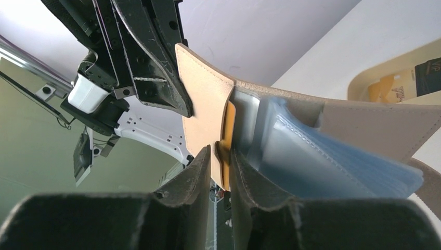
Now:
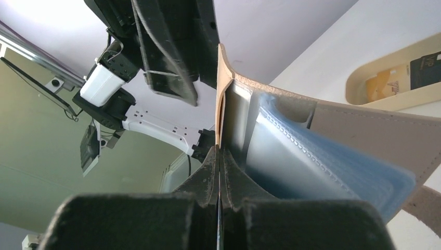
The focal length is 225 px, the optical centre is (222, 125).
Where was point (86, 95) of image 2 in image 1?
[74, 101]
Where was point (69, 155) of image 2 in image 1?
[62, 164]
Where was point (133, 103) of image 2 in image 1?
[127, 109]
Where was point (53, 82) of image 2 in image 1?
[44, 89]
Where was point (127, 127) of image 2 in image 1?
[119, 134]
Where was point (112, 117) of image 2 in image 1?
[103, 125]
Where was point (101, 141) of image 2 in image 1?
[94, 150]
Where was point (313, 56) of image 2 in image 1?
[312, 61]
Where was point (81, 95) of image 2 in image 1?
[69, 102]
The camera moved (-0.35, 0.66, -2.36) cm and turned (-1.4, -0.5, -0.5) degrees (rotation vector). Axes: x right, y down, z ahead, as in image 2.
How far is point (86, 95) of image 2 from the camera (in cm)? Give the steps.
Match in image 1: (74, 101)
Lens distortion: small
Corrected for the turn = (74, 101) rotated by (1.4, 0.5, 0.5) degrees = (77, 94)
Parallax in x = 77 - 86 = -9 px, too small to triangulate
Depth by eye ≈ 49.0 cm
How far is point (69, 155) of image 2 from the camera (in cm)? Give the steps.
Match in image 1: (62, 164)
Lens distortion: small
Corrected for the turn = (62, 164) rotated by (1.4, 0.5, 0.5) degrees = (65, 157)
Parallax in x = 65 - 69 = -4 px, too small to triangulate
Depth by eye ≈ 111.1 cm
